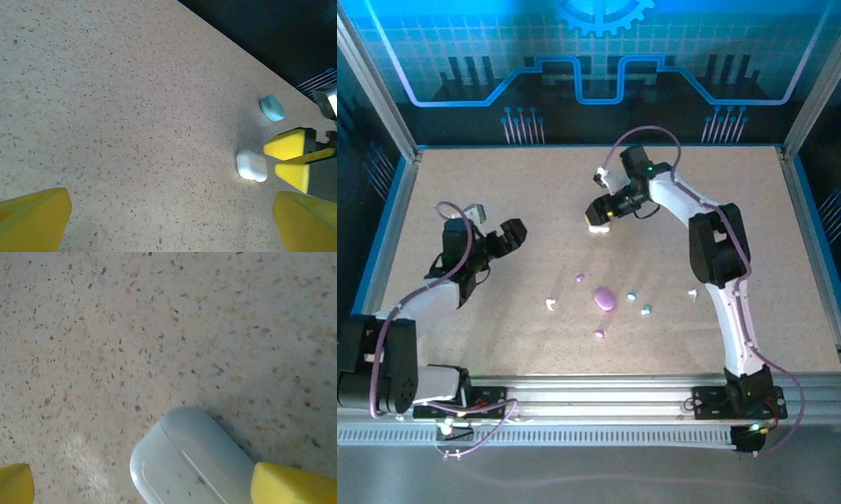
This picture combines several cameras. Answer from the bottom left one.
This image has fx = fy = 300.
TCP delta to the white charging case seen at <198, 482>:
0.8 inches to the right, 0.6 inches down, 0.5 inches forward
